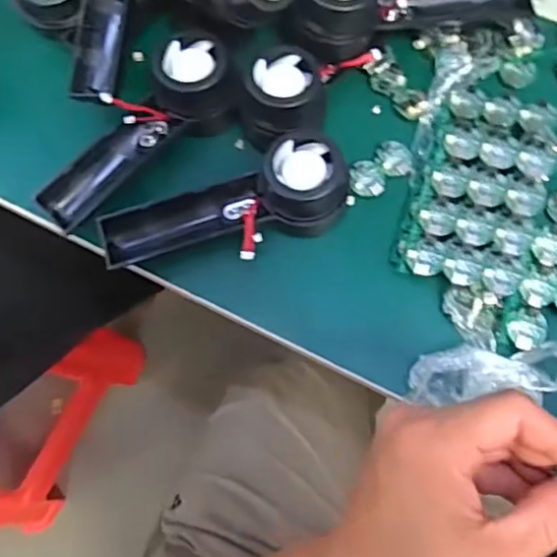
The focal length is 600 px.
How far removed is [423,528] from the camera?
0.237 meters

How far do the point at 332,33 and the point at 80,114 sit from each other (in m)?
0.214

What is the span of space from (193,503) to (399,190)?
13.47 inches

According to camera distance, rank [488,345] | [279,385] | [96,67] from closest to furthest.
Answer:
[488,345] → [96,67] → [279,385]

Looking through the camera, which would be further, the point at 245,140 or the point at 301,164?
the point at 245,140

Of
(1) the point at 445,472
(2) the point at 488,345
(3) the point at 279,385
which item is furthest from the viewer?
(3) the point at 279,385

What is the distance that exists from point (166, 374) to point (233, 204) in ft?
2.669

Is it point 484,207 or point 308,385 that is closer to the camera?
point 484,207

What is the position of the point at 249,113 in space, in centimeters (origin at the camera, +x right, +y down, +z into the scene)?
(-1.9, -11.0, 39.5)

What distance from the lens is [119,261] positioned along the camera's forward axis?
0.383 m

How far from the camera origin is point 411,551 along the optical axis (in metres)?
0.237

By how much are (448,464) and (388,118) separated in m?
0.259

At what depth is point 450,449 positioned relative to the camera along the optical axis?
0.236 m

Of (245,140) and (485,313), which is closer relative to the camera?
(485,313)

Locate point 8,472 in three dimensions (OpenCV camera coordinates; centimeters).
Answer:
(-46.3, 33.3, 104.2)

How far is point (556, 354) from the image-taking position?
348 mm

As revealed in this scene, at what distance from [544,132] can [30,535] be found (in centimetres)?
102.1

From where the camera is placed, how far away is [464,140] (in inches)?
15.28

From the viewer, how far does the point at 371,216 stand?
406mm

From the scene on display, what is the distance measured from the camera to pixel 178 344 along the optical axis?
3.783ft

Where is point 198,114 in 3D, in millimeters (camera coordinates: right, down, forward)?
(-56, -114, 412)

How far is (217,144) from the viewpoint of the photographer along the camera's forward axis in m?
0.424

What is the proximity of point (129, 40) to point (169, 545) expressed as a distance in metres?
0.420
